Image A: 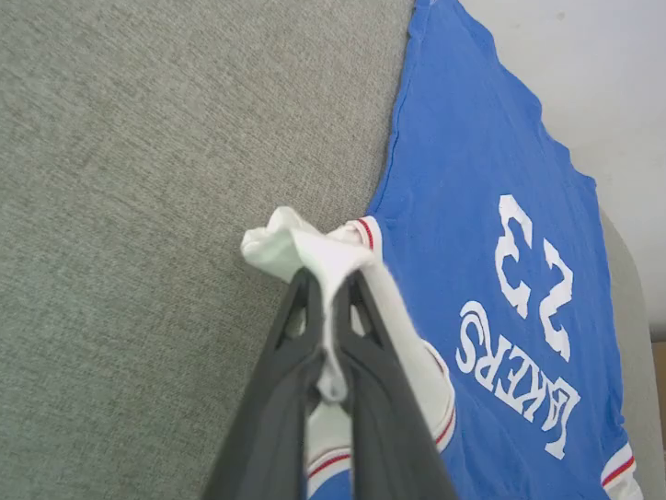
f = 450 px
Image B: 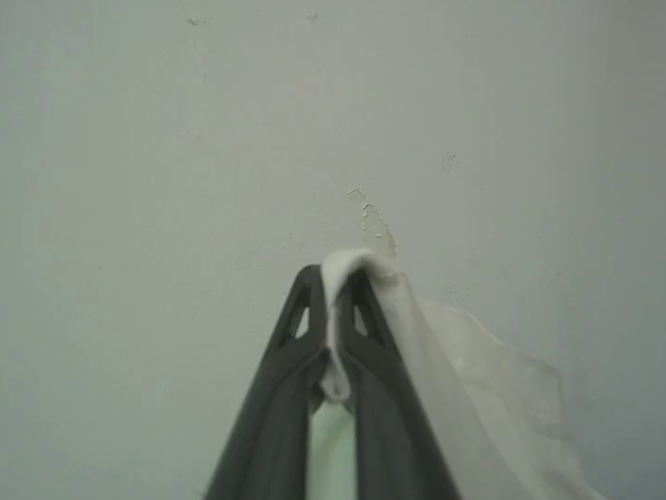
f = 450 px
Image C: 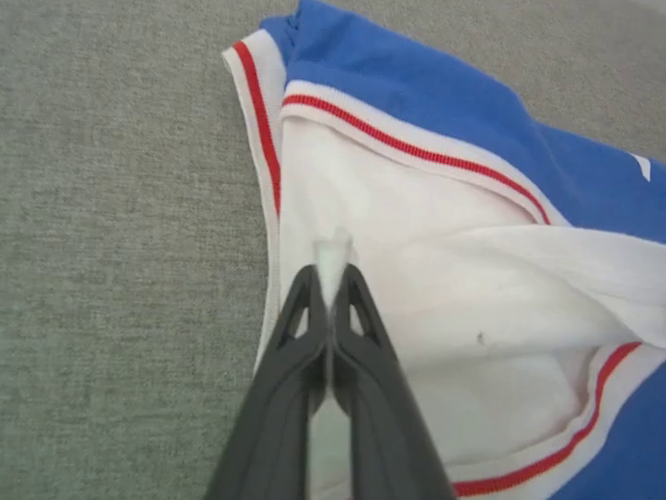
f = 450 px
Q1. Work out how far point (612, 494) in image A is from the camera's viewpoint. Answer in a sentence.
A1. The image puts point (612, 494) in image A at a depth of 363 millimetres.

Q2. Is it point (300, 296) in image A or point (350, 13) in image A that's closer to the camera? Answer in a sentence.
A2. Between point (300, 296) in image A and point (350, 13) in image A, the one more in the foreground is point (300, 296) in image A.

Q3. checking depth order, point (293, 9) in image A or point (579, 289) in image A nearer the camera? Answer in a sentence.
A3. The nearer to the camera, of point (293, 9) in image A and point (579, 289) in image A, is point (293, 9) in image A.

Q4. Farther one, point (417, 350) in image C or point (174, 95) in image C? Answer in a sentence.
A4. Of point (417, 350) in image C and point (174, 95) in image C, the camera is farther from point (174, 95) in image C.

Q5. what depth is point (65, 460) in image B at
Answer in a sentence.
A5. The distance between the camera and point (65, 460) in image B comes out to 256 millimetres.

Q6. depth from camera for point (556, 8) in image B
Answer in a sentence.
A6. The camera depth at point (556, 8) in image B is 377 millimetres.

